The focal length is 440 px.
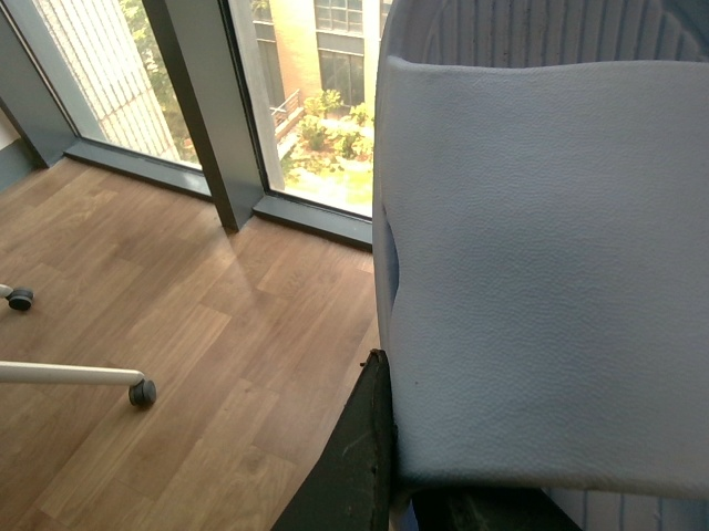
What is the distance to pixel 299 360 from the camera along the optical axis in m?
0.935

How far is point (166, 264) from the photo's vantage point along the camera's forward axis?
3.734 ft

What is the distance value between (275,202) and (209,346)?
1.466 ft

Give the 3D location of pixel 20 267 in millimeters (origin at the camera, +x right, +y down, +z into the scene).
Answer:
(-889, -10, 1165)

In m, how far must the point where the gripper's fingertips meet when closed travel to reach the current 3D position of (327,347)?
0.862

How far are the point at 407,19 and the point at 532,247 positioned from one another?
7.8 cm

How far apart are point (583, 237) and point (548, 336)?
0.052ft

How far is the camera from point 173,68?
2.745 feet

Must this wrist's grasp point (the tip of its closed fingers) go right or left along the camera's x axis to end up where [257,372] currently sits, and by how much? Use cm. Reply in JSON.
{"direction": "left", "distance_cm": 21.1}

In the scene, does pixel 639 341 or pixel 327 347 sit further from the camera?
pixel 327 347

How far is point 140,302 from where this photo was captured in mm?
1064

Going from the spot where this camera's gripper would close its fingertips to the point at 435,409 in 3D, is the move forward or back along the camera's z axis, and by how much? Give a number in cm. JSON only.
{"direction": "back", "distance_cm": 3.6}

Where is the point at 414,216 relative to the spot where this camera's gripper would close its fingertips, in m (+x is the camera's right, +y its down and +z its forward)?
(0.002, -0.031, -0.025)

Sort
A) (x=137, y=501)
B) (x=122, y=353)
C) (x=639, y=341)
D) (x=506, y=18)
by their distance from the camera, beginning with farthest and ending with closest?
(x=122, y=353) → (x=137, y=501) → (x=506, y=18) → (x=639, y=341)

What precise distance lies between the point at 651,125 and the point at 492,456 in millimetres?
57

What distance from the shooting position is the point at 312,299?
40.81 inches

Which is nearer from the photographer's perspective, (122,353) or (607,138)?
(607,138)

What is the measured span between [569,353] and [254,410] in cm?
87.7

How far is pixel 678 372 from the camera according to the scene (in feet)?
0.197

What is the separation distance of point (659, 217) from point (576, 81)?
0.027 m

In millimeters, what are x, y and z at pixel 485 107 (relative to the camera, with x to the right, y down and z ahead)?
(23, -28, 76)

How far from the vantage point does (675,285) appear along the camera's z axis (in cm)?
6.3

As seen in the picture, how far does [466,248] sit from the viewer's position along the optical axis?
7.0 cm

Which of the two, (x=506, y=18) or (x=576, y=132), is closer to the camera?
(x=576, y=132)

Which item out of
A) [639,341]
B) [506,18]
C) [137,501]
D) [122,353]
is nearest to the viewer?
[639,341]

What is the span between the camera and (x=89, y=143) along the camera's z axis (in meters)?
1.494

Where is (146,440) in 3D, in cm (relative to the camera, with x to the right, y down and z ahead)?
(-40.1, 32.8, 84.6)
